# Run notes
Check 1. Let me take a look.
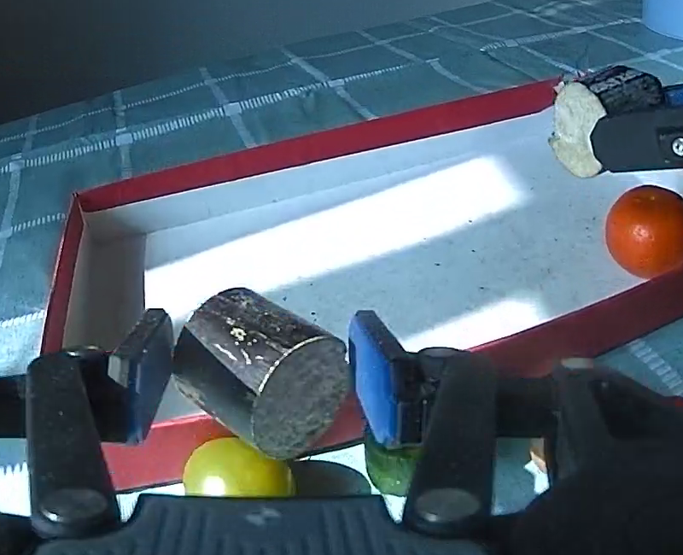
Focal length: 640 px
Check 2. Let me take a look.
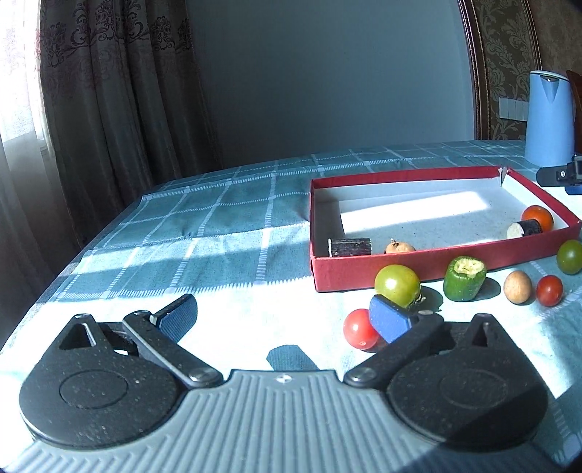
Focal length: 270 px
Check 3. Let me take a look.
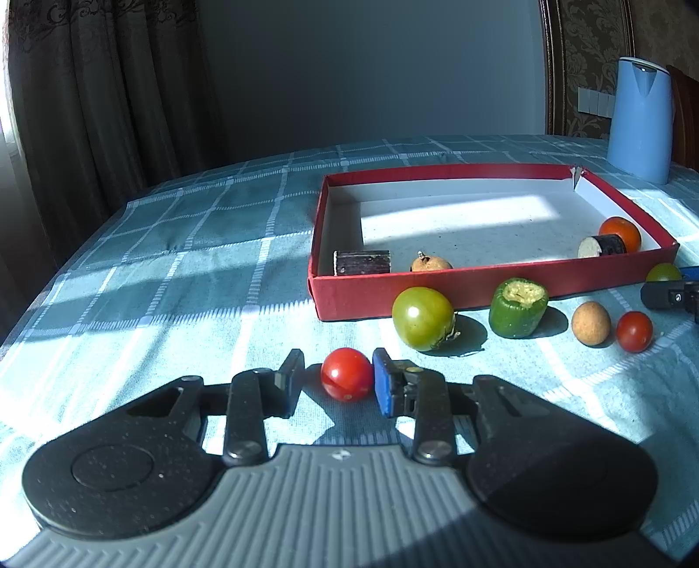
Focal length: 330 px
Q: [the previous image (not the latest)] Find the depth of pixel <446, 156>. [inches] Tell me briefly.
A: About 19.7 inches from the camera.
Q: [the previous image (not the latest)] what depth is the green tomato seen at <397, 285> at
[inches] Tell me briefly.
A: It's about 6.6 inches away.
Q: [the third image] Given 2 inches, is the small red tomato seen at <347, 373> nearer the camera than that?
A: no
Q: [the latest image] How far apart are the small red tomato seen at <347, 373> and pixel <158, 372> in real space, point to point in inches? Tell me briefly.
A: roughly 4.9 inches
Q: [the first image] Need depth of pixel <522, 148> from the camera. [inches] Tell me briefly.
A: Roughly 14.8 inches from the viewpoint.
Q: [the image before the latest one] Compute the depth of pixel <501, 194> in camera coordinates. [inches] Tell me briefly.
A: 11.9 inches from the camera.
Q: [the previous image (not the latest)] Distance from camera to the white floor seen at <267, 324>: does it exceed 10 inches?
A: no
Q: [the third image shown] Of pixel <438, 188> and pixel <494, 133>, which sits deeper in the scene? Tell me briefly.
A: Pixel <494, 133> sits farther back.
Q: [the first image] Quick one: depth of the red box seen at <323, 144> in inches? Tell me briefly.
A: About 14.1 inches.
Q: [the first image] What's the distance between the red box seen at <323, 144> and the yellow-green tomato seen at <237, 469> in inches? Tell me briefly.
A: Straight line: 8.8 inches.
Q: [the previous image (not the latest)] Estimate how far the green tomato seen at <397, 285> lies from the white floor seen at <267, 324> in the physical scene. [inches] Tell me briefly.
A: About 3.8 inches.
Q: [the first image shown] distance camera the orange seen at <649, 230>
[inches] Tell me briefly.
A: 9.9 inches or so.
